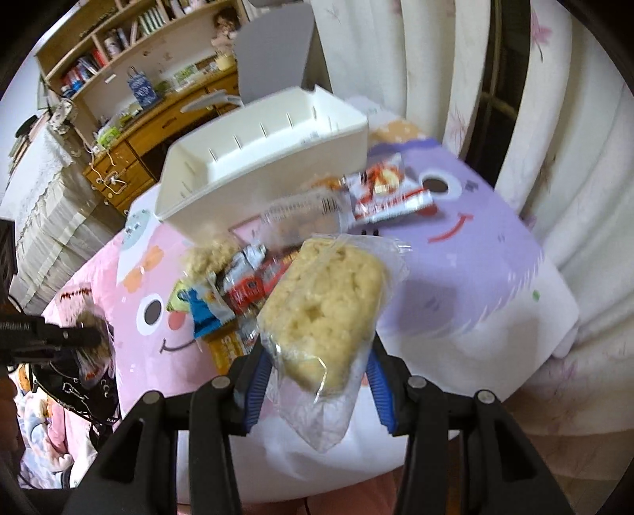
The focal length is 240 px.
range offset pixel (445,323) behind pixel (368,352): 12.5 cm.
pixel (523,299) depth (from camera): 21.1 cm.
straight-line distance pixel (523,299) to pixel (368,352): 24.8 cm.
